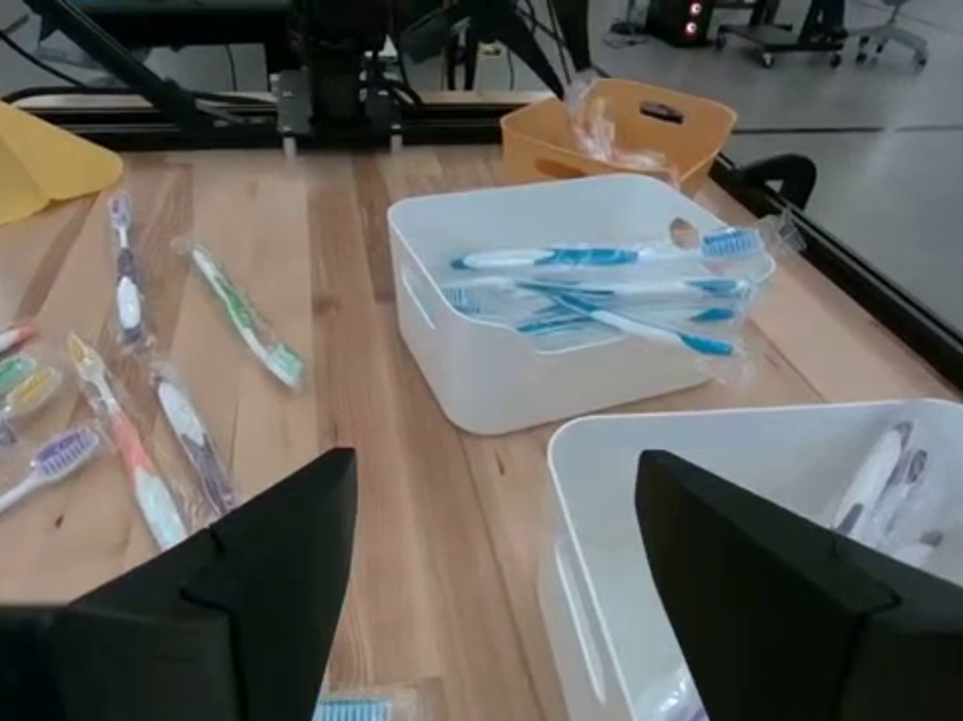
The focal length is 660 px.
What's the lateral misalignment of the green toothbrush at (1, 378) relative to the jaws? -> 250 mm to the left.
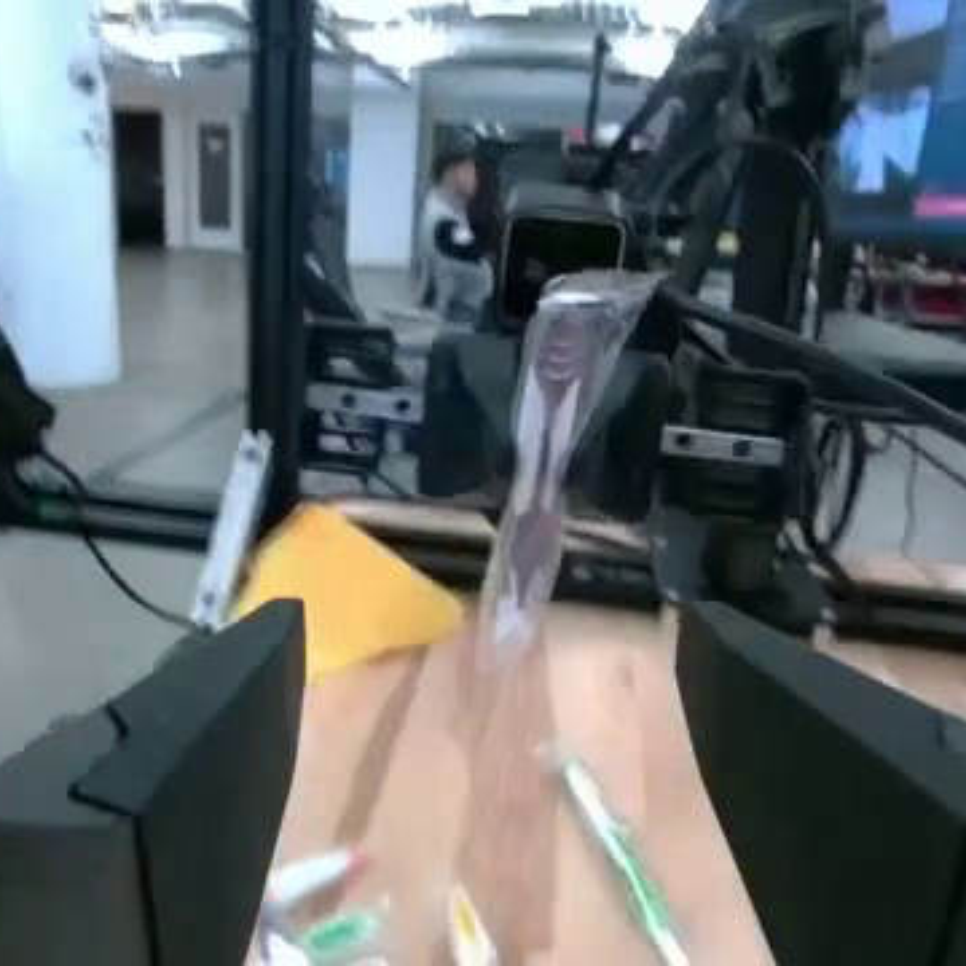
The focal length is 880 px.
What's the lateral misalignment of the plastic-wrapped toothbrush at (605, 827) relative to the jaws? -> 82 mm to the right.
